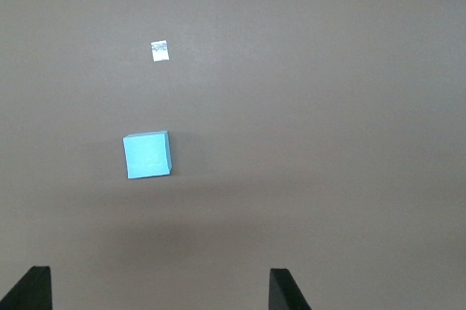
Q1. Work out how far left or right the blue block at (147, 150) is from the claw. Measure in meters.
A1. Left 0.046m

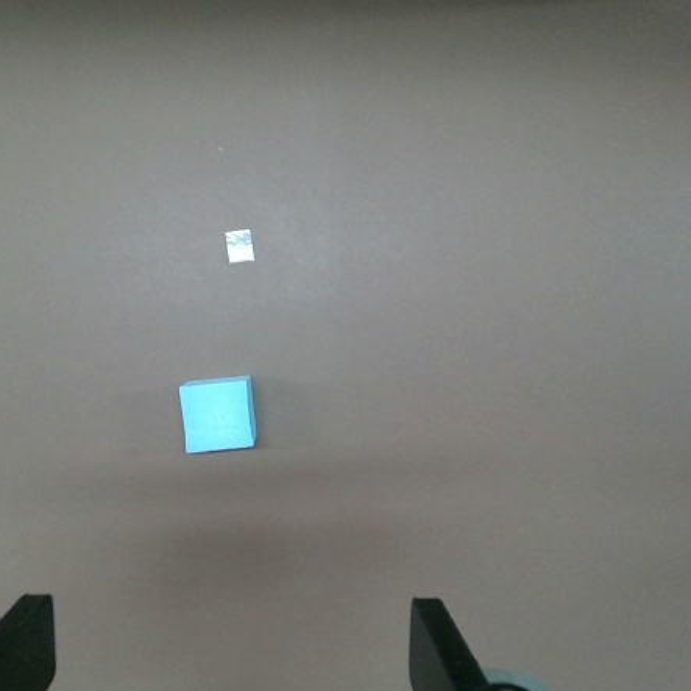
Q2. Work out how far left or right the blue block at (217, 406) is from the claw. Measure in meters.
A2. Left 0.040m

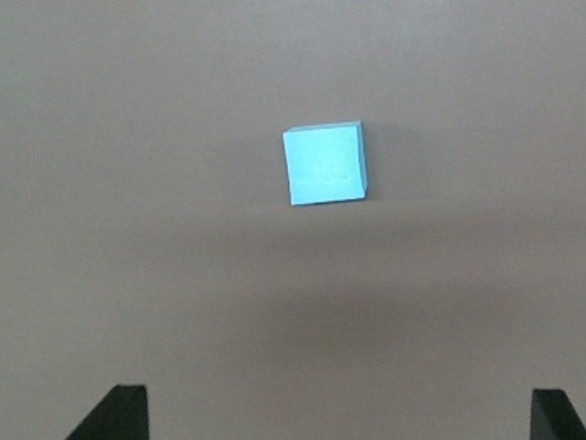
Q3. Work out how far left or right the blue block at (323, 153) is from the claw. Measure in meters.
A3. Left 0.040m

